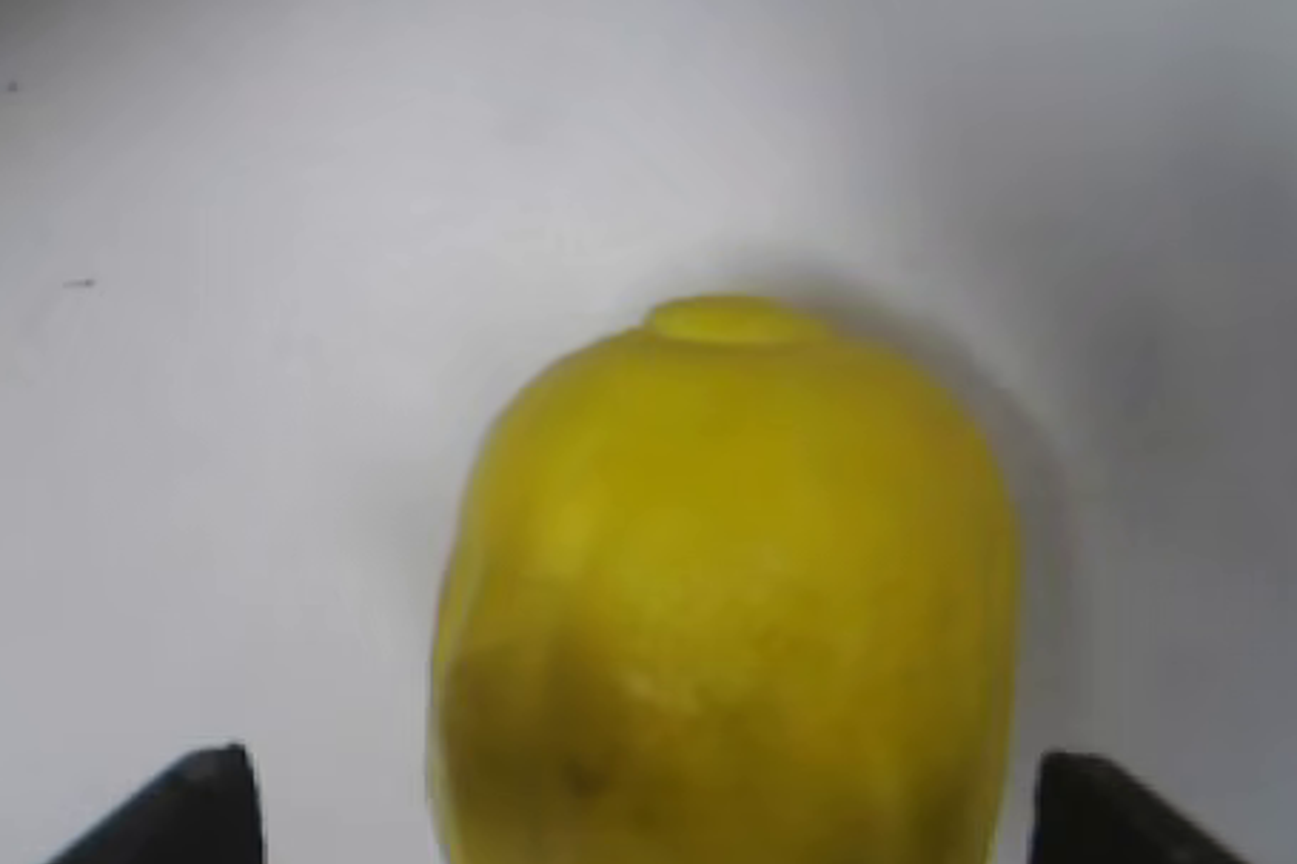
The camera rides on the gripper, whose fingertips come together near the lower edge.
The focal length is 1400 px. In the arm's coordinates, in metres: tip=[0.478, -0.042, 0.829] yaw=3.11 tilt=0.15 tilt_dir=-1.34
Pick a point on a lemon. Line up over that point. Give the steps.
Lemon: at (728, 640)
Spot straight below the gripper: (636, 846)
Gap right in the image ≈ 0.007 m
Gap up in the image ≈ 0.017 m
Image right, in the arm's axes = (cos(yaw), sin(yaw)) = (cos(3.11), sin(3.11)) = (-1.000, 0.032)
Image up, in the arm's axes = (-sin(yaw), cos(yaw)) = (-0.032, -1.000)
Move = gap right × image right + gap up × image up = 0.007 × (-1.000, 0.032) + 0.017 × (-0.032, -1.000) = (-0.008, -0.017) m
Target = tip + move = (0.478, -0.042) + (-0.008, -0.017) = (0.470, -0.059) m
Length of the move = √((-0.008)² + (-0.017)²) = 0.019 m
Lined up already (within 0.02 m)? 0.019 < 0.02, so yes
